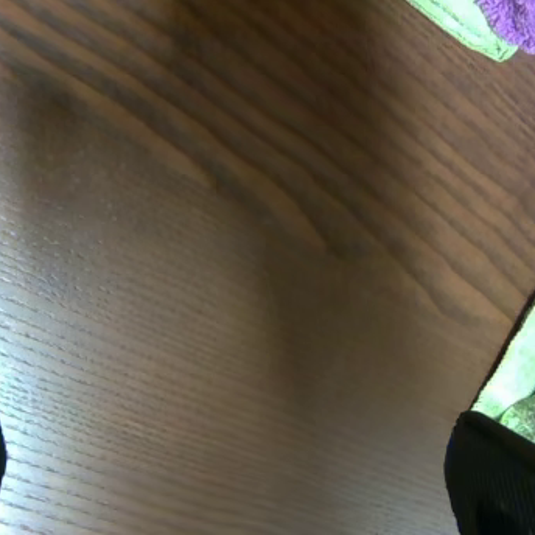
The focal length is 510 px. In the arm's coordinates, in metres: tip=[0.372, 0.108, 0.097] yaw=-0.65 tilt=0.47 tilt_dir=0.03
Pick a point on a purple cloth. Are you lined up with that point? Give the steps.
Purple cloth: at (524, 0)
Spot straight below the gripper: (115, 297)
Gap right in the picture ~ 0.146 m
Gap up in the picture ~ 0.112 m
Picture right, in the arm's axes = (cos(yaw), sin(yaw)) = (cos(-0.65), sin(-0.65)) = (0.796, -0.605)
Picture up, in the arm's axes = (-sin(yaw), cos(yaw)) = (0.605, 0.796)
Move = gap right * picture right + gap up * picture up = 0.146 * (0.796, -0.605) + 0.112 * (0.605, 0.796) = (0.184, 0.001) m
Target = tip + move = (0.372, 0.108) + (0.184, 0.001) = (0.556, 0.109) m
Length of the move = sqrt(0.184**2 + 0.001**2) = 0.184 m
Lined up (within 0.02 m)? 0.184 >= 0.02, so no
